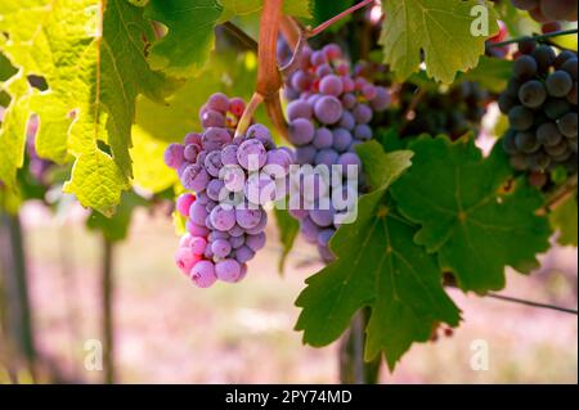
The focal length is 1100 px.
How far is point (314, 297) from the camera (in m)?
0.67
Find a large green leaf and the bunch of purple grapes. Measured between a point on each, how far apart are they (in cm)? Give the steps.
Large green leaf: pixel (376, 274), depth ≈ 70.0 cm
Bunch of purple grapes: pixel (330, 129), depth ≈ 71.7 cm
Gap across the image ≈ 9.8 cm
Depth gap = 71.7 - 70.0 = 1.7 cm
Straight-line distance = √(gap across the image² + depth gap²) = √(9.8² + 1.7²) = 9.9 cm
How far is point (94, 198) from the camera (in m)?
0.58
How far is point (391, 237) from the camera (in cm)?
71.7
